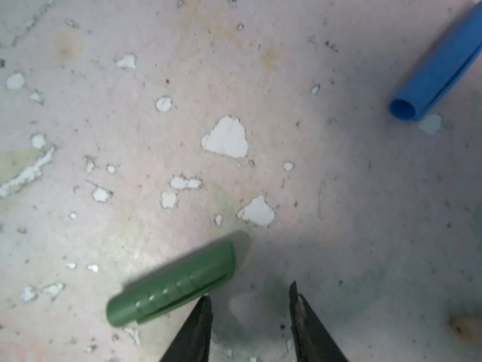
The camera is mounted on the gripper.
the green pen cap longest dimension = 0.064 m
